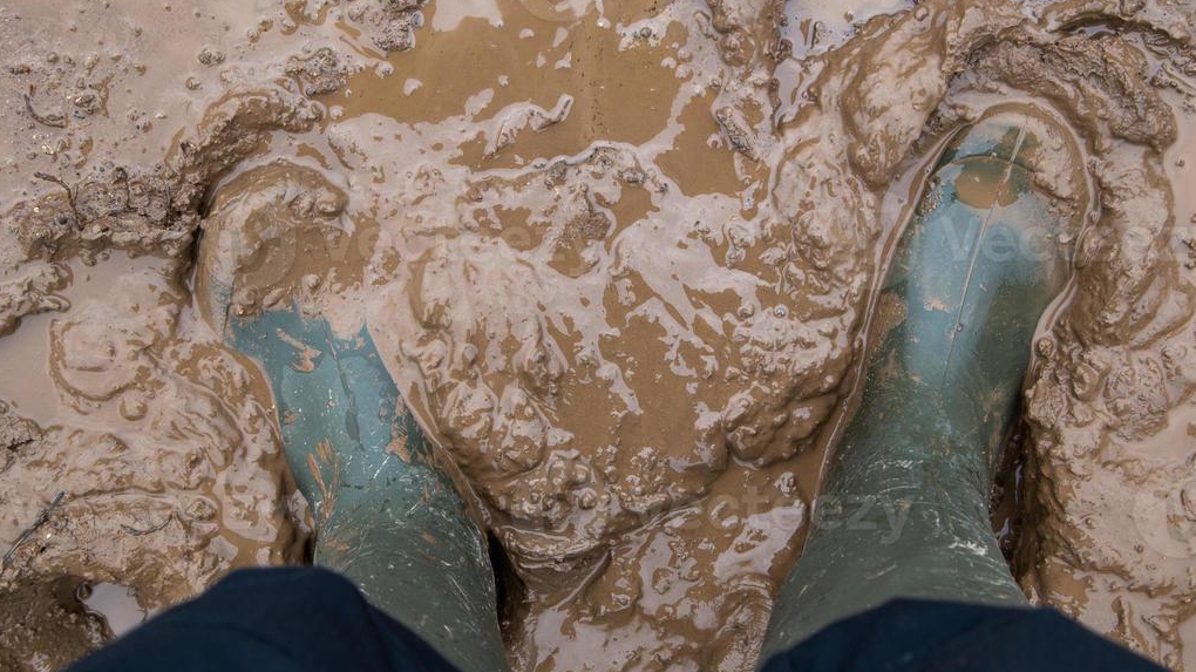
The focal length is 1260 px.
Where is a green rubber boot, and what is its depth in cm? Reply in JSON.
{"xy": [942, 381], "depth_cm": 58.3}
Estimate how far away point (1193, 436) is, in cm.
58.1
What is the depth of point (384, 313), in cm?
58.3
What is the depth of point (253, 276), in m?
0.577
